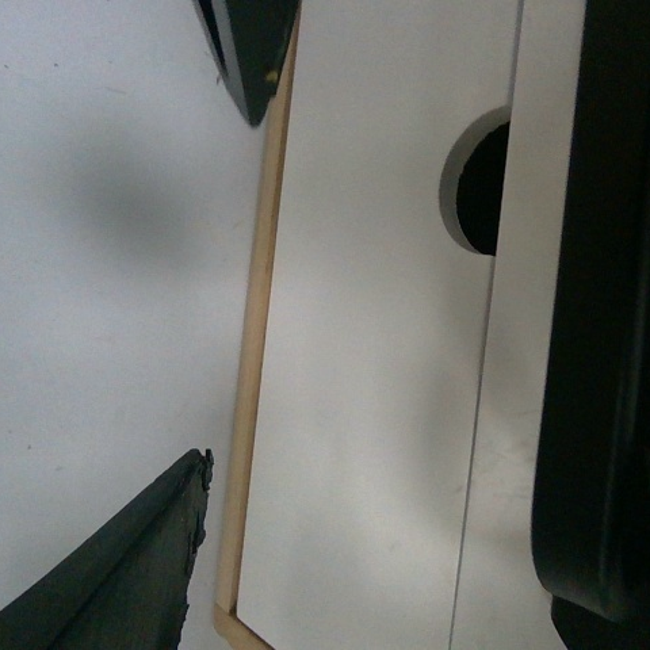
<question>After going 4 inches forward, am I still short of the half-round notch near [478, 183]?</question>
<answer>No</answer>
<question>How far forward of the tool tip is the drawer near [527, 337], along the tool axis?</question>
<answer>1.5 inches</answer>
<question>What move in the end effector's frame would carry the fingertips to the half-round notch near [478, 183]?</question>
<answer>Right 1.0 inches / up 1.2 inches / forward 3.1 inches</answer>
